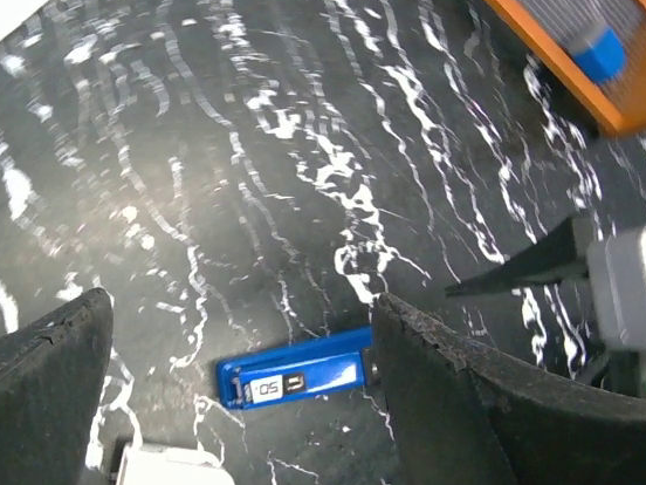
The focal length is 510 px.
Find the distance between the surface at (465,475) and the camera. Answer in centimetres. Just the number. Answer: 9
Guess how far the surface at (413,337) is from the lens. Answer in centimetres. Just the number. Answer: 11
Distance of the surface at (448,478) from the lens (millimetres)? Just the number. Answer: 96
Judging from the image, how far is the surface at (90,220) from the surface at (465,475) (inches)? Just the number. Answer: 11
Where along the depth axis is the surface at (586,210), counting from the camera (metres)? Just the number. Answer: 0.55
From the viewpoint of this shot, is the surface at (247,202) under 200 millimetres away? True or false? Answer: false
